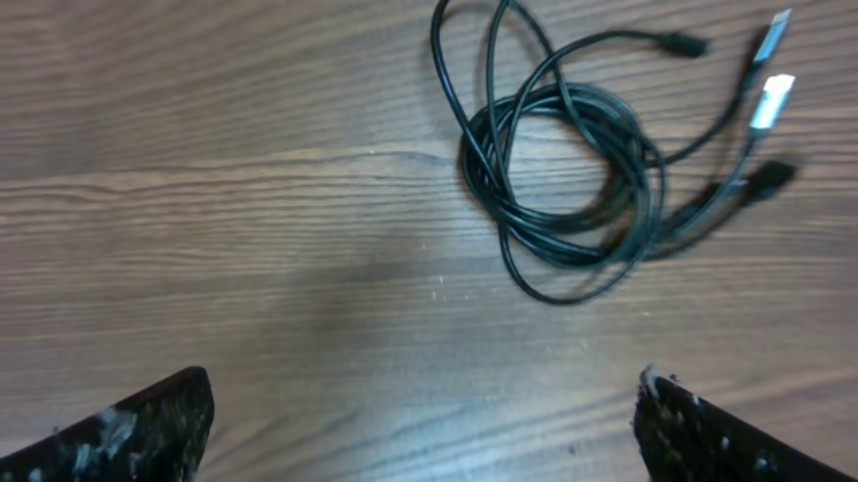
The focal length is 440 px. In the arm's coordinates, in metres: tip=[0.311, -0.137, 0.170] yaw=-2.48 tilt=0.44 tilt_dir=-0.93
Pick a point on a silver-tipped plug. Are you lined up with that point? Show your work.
Silver-tipped plug: at (779, 82)
Going straight down, the gripper lands at: (424, 292)
Gap right in the image: about 0.192 m
Gap up in the image: about 0.122 m
Image right, in the arm's axes = (cos(yaw), sin(yaw)) = (cos(-2.48), sin(-2.48)) = (-0.789, -0.614)
Image up, in the arm's axes = (-sin(yaw), cos(yaw)) = (0.614, -0.789)
Move = gap right * image right + gap up * image up = 0.192 * (-0.789, -0.614) + 0.122 * (0.614, -0.789) = (-0.077, -0.214) m
Goal = tip + move = (0.311, -0.137) + (-0.077, -0.214) = (0.234, -0.351) m
Length of the move = sqrt((-0.077)^2 + (-0.214)^2) = 0.227 m
Lined up (within 0.02 m)? 0.227 >= 0.02, so no
